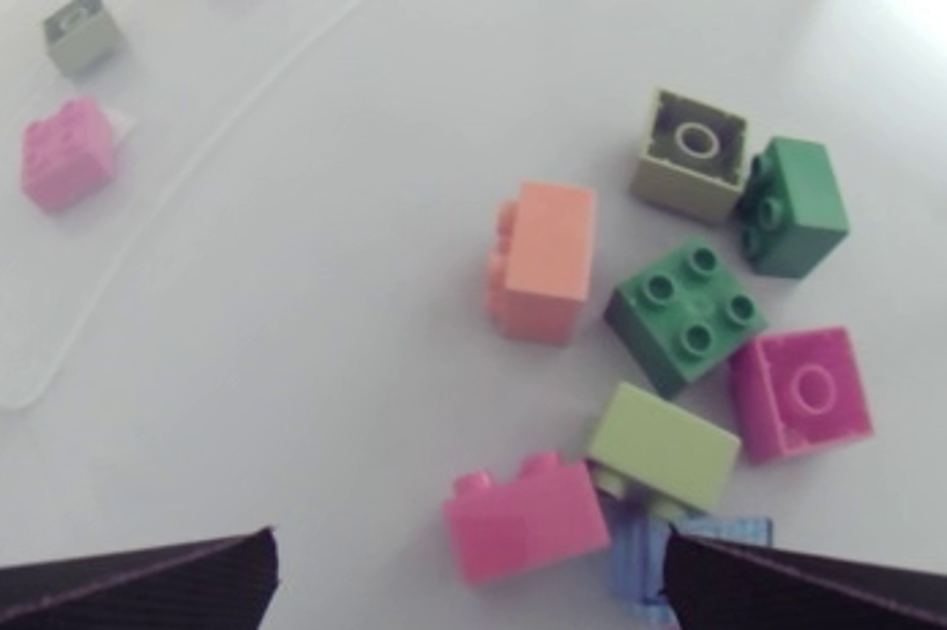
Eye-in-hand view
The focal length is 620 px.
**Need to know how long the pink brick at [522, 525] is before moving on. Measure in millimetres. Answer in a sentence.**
Judging from the image, the pink brick at [522, 525] is about 31 millimetres long.

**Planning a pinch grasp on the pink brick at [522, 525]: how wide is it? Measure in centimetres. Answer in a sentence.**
The true width of the pink brick at [522, 525] is 1.9 centimetres.

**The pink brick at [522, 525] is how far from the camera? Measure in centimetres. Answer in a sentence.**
The pink brick at [522, 525] has a depth from the camera of 12.6 centimetres.

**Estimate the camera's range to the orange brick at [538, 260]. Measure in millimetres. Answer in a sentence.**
The distance between the lens and the orange brick at [538, 260] is 143 millimetres.

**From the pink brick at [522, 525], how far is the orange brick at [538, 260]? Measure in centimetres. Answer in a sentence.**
Measured point to point, the pink brick at [522, 525] and the orange brick at [538, 260] are 6.1 centimetres apart.

